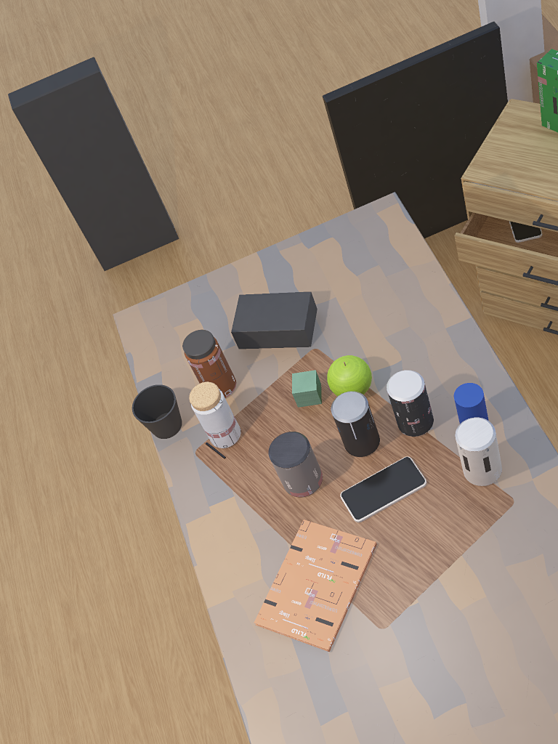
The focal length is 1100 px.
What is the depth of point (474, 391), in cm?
189.2
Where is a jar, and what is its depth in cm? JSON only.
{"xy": [208, 361], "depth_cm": 203.5}
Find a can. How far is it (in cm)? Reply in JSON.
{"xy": [479, 451], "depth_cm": 178.9}
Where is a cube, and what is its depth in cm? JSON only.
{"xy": [306, 389], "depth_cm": 203.9}
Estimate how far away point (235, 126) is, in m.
4.06
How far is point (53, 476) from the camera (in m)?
3.31
